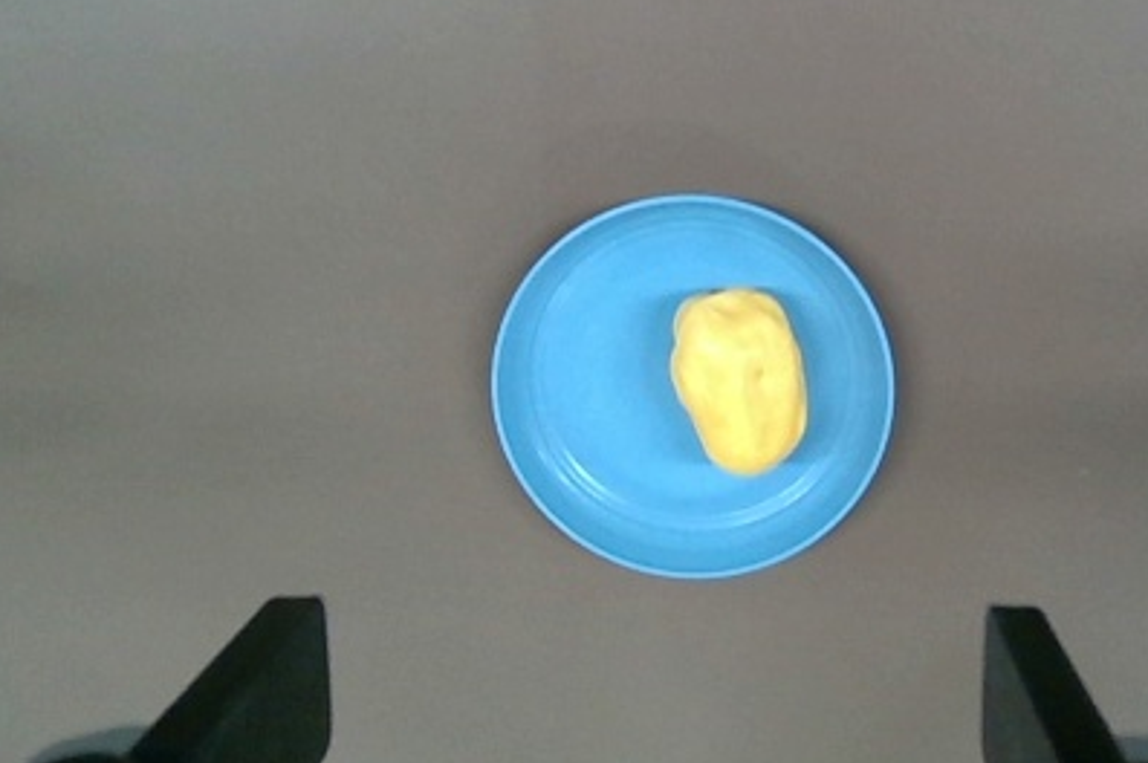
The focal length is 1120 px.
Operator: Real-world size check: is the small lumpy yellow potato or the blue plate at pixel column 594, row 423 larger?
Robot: the blue plate
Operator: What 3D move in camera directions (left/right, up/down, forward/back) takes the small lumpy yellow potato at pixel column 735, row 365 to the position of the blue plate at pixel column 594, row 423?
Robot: left 72 millimetres, then down 37 millimetres, then forward 56 millimetres
